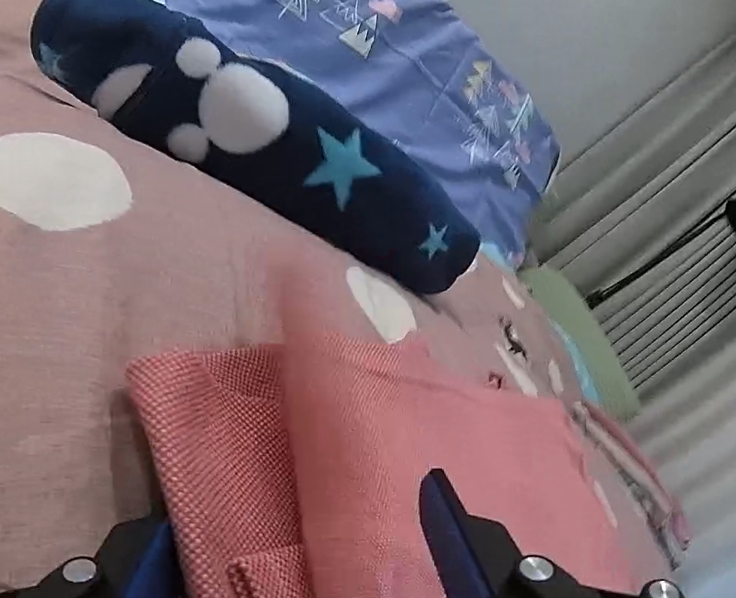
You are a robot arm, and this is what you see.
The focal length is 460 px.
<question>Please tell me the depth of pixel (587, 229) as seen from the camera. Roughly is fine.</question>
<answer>63 inches.</answer>
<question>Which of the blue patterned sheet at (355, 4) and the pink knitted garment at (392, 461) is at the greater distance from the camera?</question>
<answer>The blue patterned sheet.</answer>
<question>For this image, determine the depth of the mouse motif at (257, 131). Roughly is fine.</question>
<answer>11 inches.</answer>
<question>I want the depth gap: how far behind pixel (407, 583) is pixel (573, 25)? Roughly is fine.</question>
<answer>44 inches.</answer>
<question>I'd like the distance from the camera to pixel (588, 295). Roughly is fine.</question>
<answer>60 inches.</answer>
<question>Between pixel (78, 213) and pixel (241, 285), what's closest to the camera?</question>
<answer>Pixel (78, 213).</answer>
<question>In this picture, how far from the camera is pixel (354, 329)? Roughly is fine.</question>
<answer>9 inches.</answer>
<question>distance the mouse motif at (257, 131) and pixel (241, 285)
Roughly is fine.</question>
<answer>6 inches.</answer>
